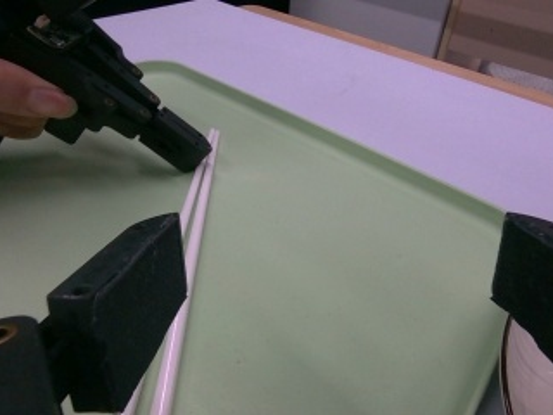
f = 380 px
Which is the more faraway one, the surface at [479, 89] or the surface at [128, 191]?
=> The surface at [479, 89].
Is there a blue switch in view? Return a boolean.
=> False
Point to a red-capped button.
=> I can't find the red-capped button in this picture.
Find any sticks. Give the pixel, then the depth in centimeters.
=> [201, 196], 24.4 cm
